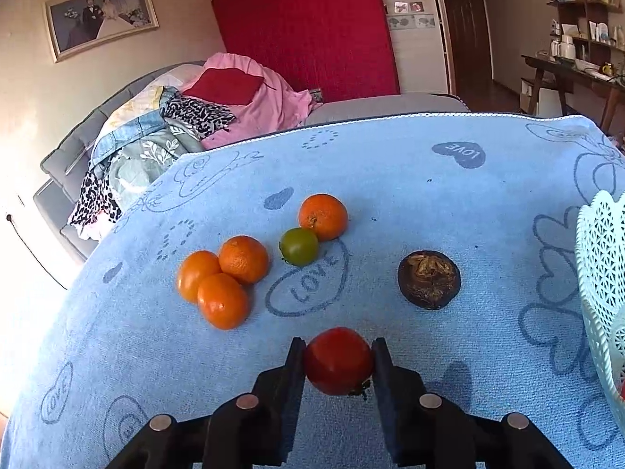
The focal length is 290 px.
If the items were numbered upward starting from the bottom of the picture, which of the dark brown fruit seen at column 427, row 275 or the small red tomato seen at column 338, row 362 gets the larger number? Return JSON.

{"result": "the dark brown fruit"}

To stop the dark brown fruit seen at column 427, row 275 from being pushed sideways into the green tomato seen at column 298, row 245, which side of the dark brown fruit seen at column 427, row 275 should a stopper go on, left or right, as the camera sees it? Return JSON.

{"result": "left"}

Would the lens need a longer focus distance for the small red tomato seen at column 338, row 362 than for the green tomato seen at column 298, row 245? Return JSON.

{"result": "no"}

Which side should I shove the dark brown fruit seen at column 427, row 275 from, right or left, so it slides out of the frame across the more distant side edge? Return JSON.

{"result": "right"}

If the green tomato seen at column 298, row 245 were put where the small red tomato seen at column 338, row 362 is and the small red tomato seen at column 338, row 362 where the green tomato seen at column 298, row 245 is, would the small red tomato seen at column 338, row 362 be moving toward the camera? Return JSON.

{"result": "no"}

